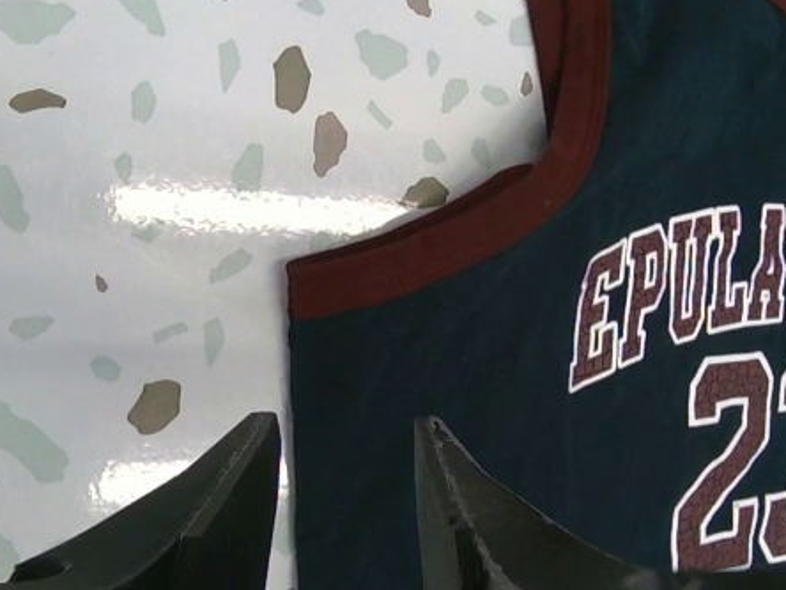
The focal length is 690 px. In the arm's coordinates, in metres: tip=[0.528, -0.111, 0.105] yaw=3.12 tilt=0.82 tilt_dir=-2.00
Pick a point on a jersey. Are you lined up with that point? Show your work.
Jersey: at (668, 325)
Spot straight below the gripper: (249, 358)
Error right in the picture ≈ 0.184 m
Error up in the picture ≈ 0.003 m
Picture right, in the arm's axes = (cos(yaw), sin(yaw)) = (cos(3.12), sin(3.12)) = (-1.000, 0.022)
Picture up, in the arm's axes = (-sin(yaw), cos(yaw)) = (-0.022, -1.000)
Move = error right × picture right + error up × picture up = 0.184 × (-1.000, 0.022) + 0.003 × (-0.022, -1.000) = (-0.184, 0.001) m
New position = tip + move = (0.528, -0.111) + (-0.184, 0.001) = (0.344, -0.110) m
Length of the move = √((-0.184)² + 0.001²) = 0.184 m
Lined up (within 0.02 m)? 0.184 ≥ 0.02, so no
